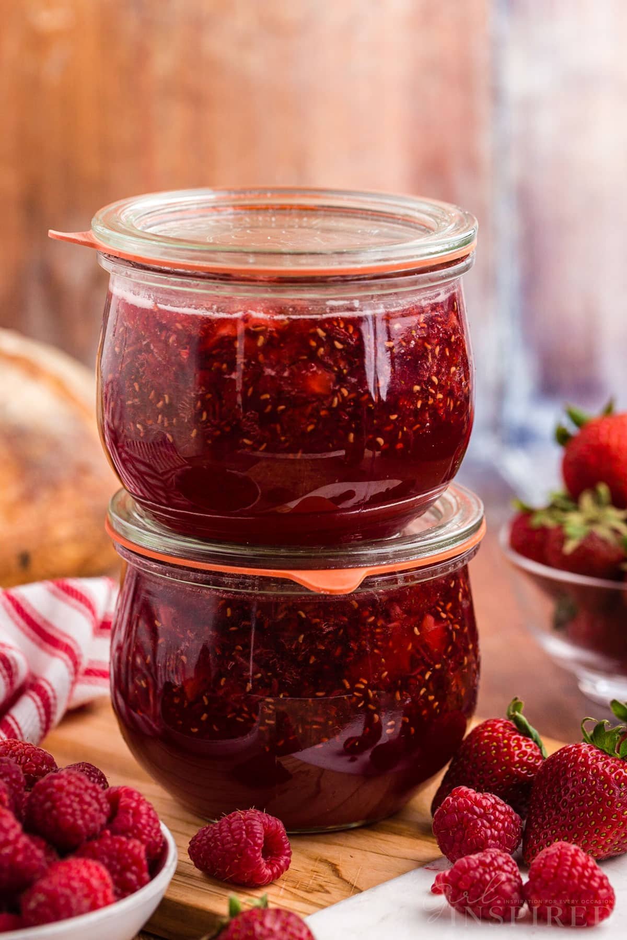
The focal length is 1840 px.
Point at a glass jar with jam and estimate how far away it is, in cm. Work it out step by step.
Pixel: (286, 358)
Edge pixels: (102, 332), (470, 388)
Apparent span = √((470 − 102)² + (388 − 332)²) = 372 px
Real span ≈ 8.6 cm
Distance from the camera = focal length × real span / apparent span = 1840 × 8.6 / 372 = 42.5 cm
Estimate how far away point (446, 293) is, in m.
0.442
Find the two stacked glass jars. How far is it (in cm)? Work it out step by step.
Pixel: (290, 495)
Edge pixels: (276, 190), (304, 829)
Apparent span = √((304 − 276)² + (829 − 190)²) = 640 px
Real span ≈ 15.2 cm
Distance from the camera = focal length × real span / apparent span = 1840 × 15.2 / 640 = 43.7 cm
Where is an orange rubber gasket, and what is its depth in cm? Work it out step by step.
Pixel: (210, 266)
Edge pixels: (48, 236), (465, 255)
Apparent span = √((465 − 48)² + (255 − 236)²) = 417 px
Real span ≈ 9.7 cm
Distance from the camera = focal length × real span / apparent span = 1840 × 9.7 / 417 = 42.8 cm
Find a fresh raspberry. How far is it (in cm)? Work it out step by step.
Pixel: (243, 849)
Edge pixels: (189, 849), (290, 849)
Apparent span = 290 − 189 = 101 px
Real span ≈ 2.4 cm
Distance from the camera = focal length × real span / apparent span = 1840 × 2.4 / 101 = 43.7 cm
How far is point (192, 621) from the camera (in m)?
0.443
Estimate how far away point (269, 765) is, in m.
0.444
